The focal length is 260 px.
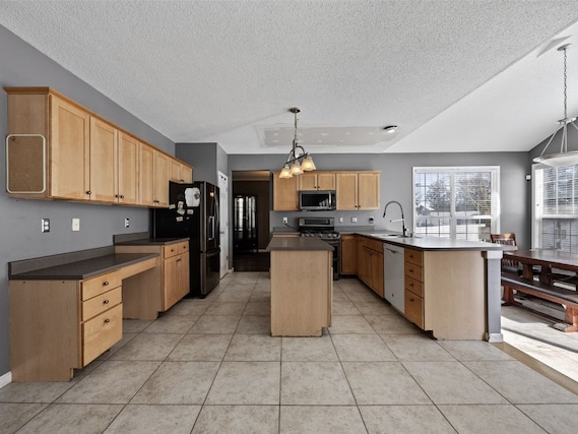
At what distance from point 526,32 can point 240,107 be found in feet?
8.85

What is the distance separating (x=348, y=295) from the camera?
13.4 ft

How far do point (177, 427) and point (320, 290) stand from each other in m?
1.60

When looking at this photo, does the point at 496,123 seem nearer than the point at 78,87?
No

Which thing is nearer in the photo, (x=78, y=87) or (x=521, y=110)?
(x=78, y=87)

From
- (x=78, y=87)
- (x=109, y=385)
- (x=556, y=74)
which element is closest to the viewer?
(x=109, y=385)

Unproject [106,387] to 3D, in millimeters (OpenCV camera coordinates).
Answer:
(-1312, 1221, 1822)

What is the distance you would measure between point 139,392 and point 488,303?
3.13 meters

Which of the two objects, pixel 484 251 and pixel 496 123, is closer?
pixel 484 251

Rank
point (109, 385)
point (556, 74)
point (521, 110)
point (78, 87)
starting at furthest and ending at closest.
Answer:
point (521, 110) > point (556, 74) > point (78, 87) > point (109, 385)

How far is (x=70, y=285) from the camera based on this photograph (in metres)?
1.85

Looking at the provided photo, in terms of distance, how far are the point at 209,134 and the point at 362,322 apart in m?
3.67

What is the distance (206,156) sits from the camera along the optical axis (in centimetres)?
488

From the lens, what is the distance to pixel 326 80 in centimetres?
265

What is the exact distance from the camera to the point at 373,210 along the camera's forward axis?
19.3 ft

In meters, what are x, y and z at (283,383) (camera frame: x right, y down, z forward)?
(-0.04, 1.21, 1.90)

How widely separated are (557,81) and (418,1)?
11.9ft

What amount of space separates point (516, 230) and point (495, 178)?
47.9 inches

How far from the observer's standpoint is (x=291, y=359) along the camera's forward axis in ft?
7.32

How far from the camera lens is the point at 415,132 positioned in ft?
16.9

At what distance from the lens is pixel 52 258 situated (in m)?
2.16

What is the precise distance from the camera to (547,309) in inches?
137

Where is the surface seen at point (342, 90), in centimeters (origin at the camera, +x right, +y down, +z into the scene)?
(58, -138, 288)
